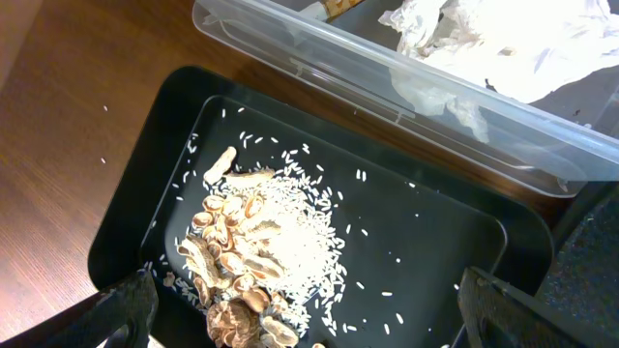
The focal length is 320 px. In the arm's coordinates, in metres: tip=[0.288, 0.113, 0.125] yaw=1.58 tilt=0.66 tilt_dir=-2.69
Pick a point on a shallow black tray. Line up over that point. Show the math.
Shallow black tray: at (146, 194)
Where the gripper would land: (367, 247)
Error right in the image ≈ -0.183 m
Error up in the image ≈ 0.037 m
Image right, in the arm's axes = (cos(yaw), sin(yaw)) = (cos(1.58), sin(1.58)) = (-0.009, 1.000)
Image up, in the arm's axes = (-sin(yaw), cos(yaw)) = (-1.000, -0.009)
Move = error right * image right + error up * image up = -0.183 * (-0.009, 1.000) + 0.037 * (-1.000, -0.009) = (-0.035, -0.183) m
Goal = tip + move = (0.288, 0.113) + (-0.035, -0.183) = (0.253, -0.070) m
Distance to move = sqrt((-0.035)^2 + (-0.183)^2) = 0.186 m
Already lined up (within 0.02 m)? 0.186 >= 0.02, so no
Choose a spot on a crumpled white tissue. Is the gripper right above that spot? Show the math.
Crumpled white tissue: at (503, 40)
Where the gripper would land: (367, 247)
Error right in the image ≈ 0.083 m
Error up in the image ≈ 0.122 m
Image right, in the arm's axes = (cos(yaw), sin(yaw)) = (cos(1.58), sin(1.58)) = (-0.009, 1.000)
Image up, in the arm's axes = (-sin(yaw), cos(yaw)) = (-1.000, -0.009)
Move = error right * image right + error up * image up = 0.083 * (-0.009, 1.000) + 0.122 * (-1.000, -0.009) = (-0.123, 0.082) m
Goal = tip + move = (0.288, 0.113) + (-0.123, 0.082) = (0.165, 0.195) m
Distance to move = sqrt((-0.123)^2 + 0.082^2) = 0.148 m
Lined up (within 0.02 m)? 0.148 >= 0.02, so no
